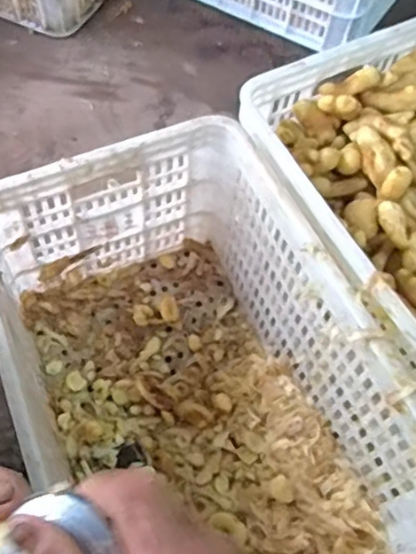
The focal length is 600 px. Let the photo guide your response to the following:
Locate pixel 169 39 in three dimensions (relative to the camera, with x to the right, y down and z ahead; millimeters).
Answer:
(-84, -509, 1247)

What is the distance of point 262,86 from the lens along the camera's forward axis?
0.787 metres

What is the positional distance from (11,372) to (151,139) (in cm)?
33.0

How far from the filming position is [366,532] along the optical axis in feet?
2.402

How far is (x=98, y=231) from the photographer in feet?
2.723

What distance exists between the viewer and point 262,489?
0.783 meters

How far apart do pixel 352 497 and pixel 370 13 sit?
2.960ft

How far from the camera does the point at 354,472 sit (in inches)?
29.94

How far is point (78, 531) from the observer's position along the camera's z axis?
277 mm

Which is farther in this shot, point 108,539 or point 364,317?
point 364,317

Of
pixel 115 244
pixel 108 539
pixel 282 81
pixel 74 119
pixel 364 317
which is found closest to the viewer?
pixel 108 539

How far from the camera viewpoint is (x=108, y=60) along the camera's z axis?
1193mm

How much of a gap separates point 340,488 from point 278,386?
14.7 cm

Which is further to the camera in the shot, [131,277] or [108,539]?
[131,277]

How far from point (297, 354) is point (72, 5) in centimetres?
85.5

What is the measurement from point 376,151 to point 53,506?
2.166 ft

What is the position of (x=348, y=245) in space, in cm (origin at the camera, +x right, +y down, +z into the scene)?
(15.2, -3.7, 69.7)

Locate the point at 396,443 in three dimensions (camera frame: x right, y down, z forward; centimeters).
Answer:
(18.2, 16.4, 64.3)

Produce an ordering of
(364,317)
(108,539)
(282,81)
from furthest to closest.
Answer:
(282,81) > (364,317) > (108,539)

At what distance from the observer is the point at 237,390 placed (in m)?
0.856

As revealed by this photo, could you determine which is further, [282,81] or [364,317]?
[282,81]

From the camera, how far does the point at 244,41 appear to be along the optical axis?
1.268 meters

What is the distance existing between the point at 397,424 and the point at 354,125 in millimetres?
421
